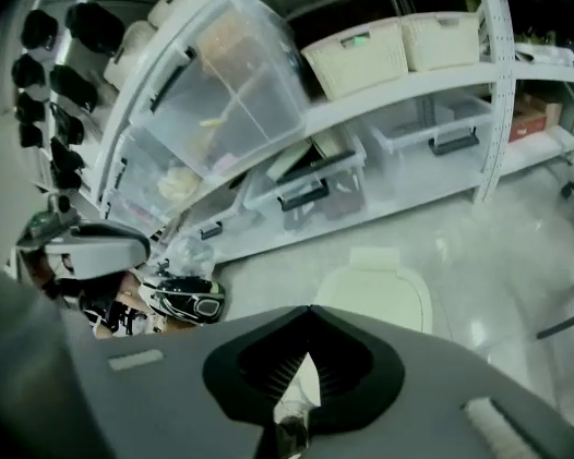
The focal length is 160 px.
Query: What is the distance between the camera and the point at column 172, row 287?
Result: Approx. 87.8 centimeters
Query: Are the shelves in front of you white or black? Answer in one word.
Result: White
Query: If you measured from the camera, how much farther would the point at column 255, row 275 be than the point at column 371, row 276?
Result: Approx. 75.4 centimeters
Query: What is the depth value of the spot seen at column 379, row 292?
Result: Approx. 26.4 centimeters
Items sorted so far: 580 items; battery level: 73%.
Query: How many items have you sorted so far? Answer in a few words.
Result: 580 items
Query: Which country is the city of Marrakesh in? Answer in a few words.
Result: It is in Morocco
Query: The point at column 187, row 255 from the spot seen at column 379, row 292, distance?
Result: Approx. 120.8 centimeters
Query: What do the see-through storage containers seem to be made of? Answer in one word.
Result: Plastic
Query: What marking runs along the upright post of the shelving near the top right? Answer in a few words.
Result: Rows of small holes
